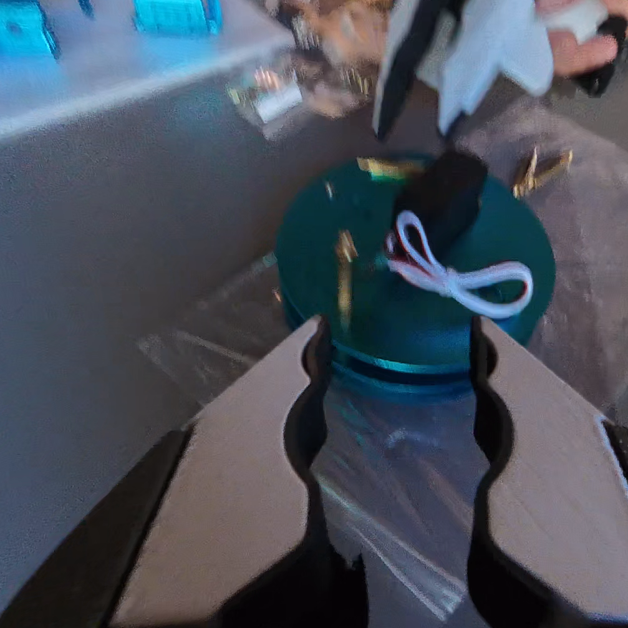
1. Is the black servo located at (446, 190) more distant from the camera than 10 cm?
yes
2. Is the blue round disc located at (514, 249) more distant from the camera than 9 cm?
yes
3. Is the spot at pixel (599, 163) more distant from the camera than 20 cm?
yes
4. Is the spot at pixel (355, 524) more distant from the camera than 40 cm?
no
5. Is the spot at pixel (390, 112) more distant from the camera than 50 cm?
no
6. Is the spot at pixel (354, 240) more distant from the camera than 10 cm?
yes
